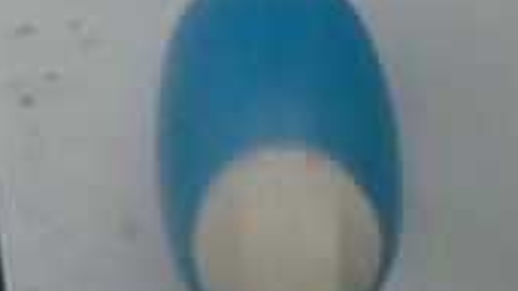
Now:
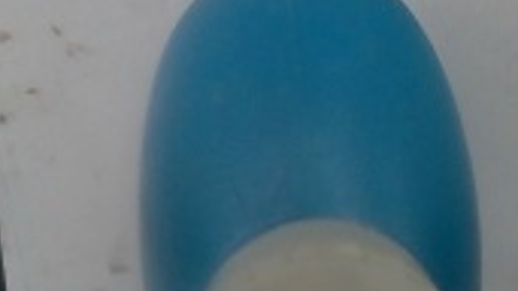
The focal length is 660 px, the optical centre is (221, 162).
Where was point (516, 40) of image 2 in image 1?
[470, 29]
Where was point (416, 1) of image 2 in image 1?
out of view
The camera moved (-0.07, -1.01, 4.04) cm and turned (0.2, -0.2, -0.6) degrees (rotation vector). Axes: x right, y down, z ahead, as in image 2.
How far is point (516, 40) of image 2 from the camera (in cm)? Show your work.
Match in image 1: (470, 29)
Lens distortion: small
Without the rotation = (470, 29) rotated by (-0.2, 0.2, 0.6) degrees = (474, 34)
Parallax in x = 474 - 516 = -42 px
Pixels from centre = 474 - 221 = 253 px
Depth = (focal length * move right - pixels from centre * move ahead) / parallax = (660 * (-0.07) - 253 * 4.04) / (-42) = (-46.2 - 1022.12) / (-42) = -1068.32 / (-42) = 25.4 cm
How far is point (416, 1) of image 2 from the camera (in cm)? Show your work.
Match in image 1: out of view, so can't triangulate
Depth by eye ≈ 24.6 cm
